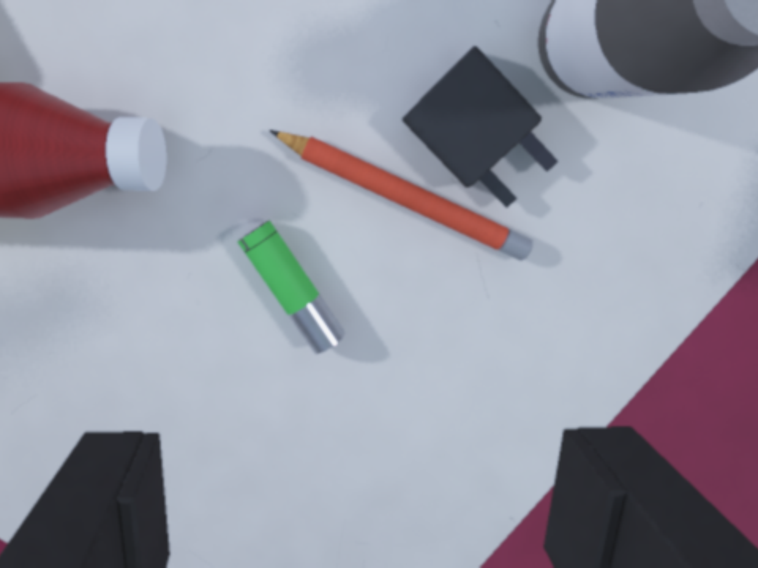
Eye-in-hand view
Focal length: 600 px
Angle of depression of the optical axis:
74°
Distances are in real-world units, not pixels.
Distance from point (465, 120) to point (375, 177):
44 mm
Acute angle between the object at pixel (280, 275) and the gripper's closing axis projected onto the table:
56°
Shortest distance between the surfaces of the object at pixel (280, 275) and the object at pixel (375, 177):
31 mm
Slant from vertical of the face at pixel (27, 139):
61°
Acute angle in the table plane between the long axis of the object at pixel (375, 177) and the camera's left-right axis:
25°
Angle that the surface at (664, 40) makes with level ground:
65°
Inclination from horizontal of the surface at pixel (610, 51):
89°
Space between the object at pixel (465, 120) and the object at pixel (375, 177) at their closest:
8 mm
